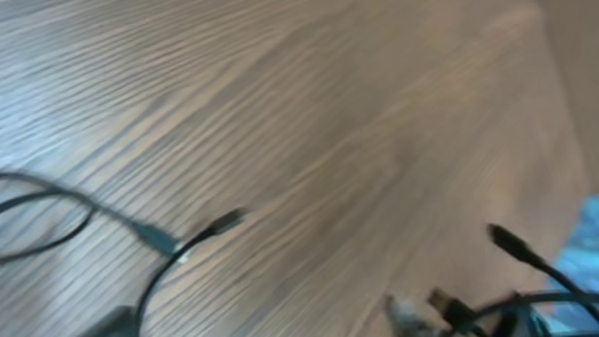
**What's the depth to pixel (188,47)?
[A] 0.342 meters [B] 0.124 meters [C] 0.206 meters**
A

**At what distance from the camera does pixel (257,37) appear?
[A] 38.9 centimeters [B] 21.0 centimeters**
A

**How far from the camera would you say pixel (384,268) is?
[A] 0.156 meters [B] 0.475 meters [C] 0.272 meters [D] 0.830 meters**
B

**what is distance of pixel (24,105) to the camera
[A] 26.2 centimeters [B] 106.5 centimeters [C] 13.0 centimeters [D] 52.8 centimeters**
A

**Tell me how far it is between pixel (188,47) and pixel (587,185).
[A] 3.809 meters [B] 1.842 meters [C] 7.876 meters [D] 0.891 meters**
D

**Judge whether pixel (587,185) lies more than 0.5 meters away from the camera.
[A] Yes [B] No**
A

